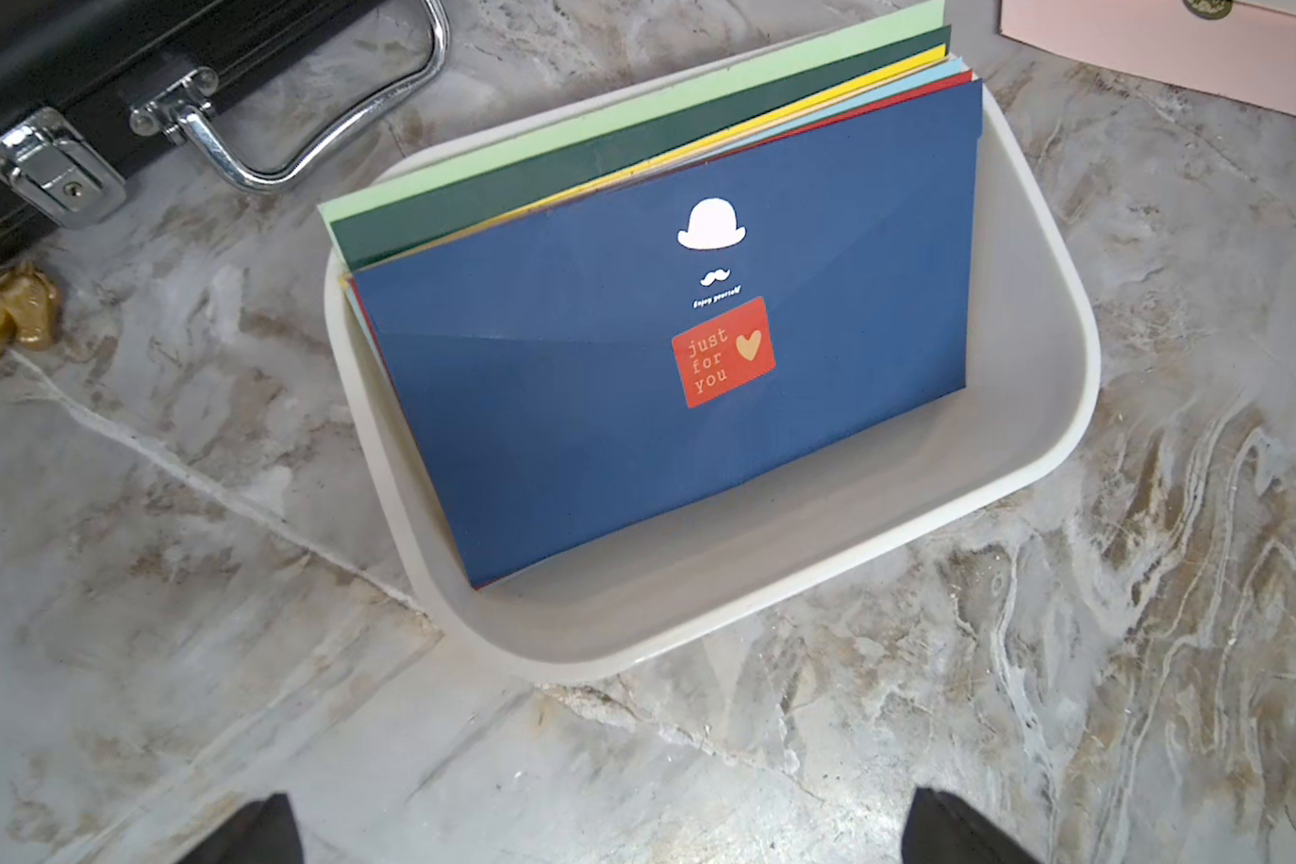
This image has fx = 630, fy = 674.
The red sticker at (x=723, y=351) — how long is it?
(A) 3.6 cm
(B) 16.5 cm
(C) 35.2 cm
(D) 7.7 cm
(A) 3.6 cm
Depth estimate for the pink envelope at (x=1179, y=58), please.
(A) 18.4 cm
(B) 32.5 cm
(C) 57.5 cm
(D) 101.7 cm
(B) 32.5 cm
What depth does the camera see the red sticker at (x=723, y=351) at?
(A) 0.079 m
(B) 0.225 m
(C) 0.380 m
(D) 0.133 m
(B) 0.225 m
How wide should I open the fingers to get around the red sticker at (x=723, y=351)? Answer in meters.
0.026 m
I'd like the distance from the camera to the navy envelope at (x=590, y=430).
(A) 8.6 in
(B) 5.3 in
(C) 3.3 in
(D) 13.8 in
(A) 8.6 in
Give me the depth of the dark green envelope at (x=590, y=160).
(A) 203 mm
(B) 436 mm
(A) 203 mm
